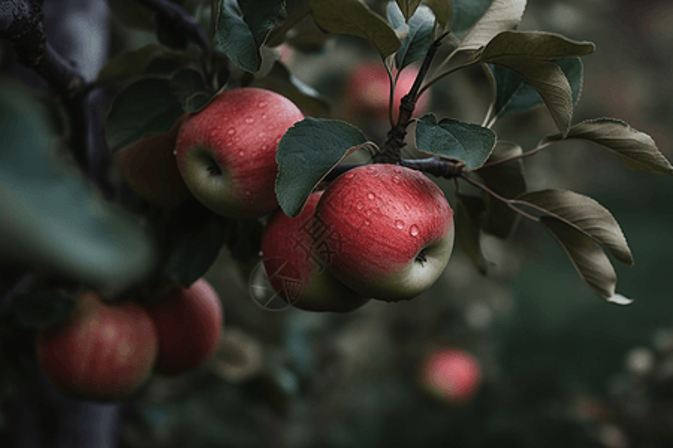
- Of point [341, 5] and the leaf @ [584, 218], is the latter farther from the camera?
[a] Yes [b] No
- [a] Yes
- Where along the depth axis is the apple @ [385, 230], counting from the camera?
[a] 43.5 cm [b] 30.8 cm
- [a] 43.5 cm
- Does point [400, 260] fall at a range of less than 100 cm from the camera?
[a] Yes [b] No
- [a] Yes
